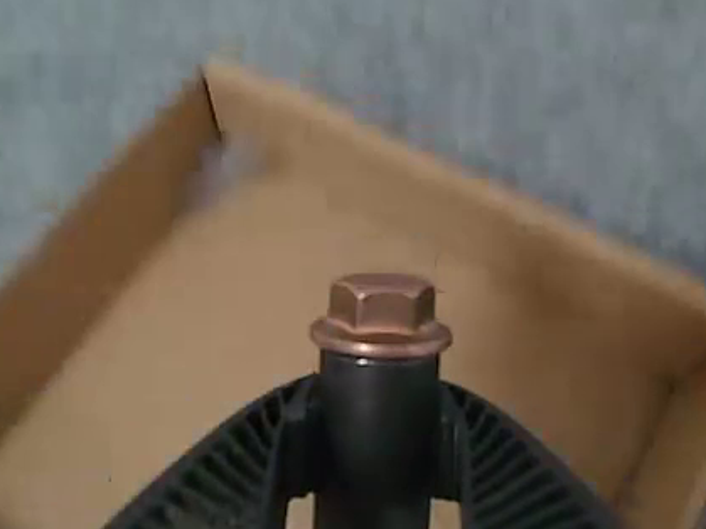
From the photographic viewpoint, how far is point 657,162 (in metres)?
0.25

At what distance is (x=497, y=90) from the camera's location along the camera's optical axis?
262 millimetres

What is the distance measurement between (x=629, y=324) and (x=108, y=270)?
0.14m

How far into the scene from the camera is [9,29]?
0.27 meters

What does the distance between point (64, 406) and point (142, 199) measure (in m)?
0.06

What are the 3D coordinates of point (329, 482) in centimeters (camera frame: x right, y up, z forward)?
(-0.3, -3.3, 11.7)

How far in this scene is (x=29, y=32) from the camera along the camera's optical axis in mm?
268

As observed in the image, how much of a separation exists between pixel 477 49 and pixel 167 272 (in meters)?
0.13

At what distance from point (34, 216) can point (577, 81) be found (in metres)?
0.18

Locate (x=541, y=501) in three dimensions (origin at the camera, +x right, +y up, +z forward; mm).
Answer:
(23, -29, 92)

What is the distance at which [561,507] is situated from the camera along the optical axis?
3.55 inches

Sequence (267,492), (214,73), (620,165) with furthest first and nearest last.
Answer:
1. (620,165)
2. (214,73)
3. (267,492)

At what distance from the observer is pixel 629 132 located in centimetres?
25.2

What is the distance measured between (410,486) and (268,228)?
0.13 meters

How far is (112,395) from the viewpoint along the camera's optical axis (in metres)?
0.22

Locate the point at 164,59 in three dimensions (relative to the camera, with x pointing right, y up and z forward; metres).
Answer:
(-0.063, 0.069, 0.259)

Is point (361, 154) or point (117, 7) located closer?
point (361, 154)

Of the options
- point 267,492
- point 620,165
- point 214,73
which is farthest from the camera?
point 620,165

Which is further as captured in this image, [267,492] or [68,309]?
[68,309]

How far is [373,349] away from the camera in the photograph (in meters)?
0.11

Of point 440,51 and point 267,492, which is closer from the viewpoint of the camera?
point 267,492

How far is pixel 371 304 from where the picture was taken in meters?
0.11

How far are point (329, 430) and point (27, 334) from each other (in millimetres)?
117
